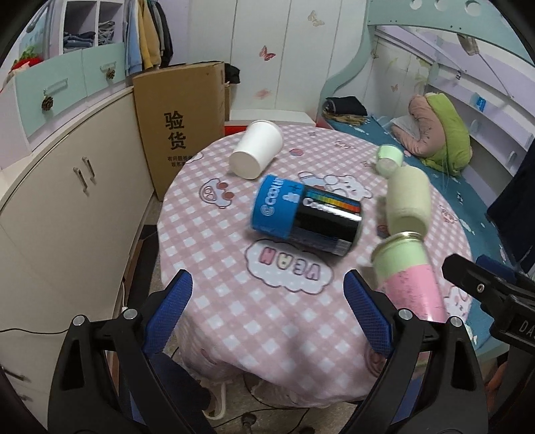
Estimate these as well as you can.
Would a 10 cm slot accommodate the blue-and-black CoolTowel can widthwise?
yes

Does a 10 cm opening suffice to grasp the white paper cup near x=260, y=142 across its width?
yes

Could you tell me how long the blue-and-black CoolTowel can is in the real world? [cm]
10.6

Next, the distance between the blue-and-black CoolTowel can near x=324, y=220 and the cardboard box near x=179, y=101. [cm]
95.3

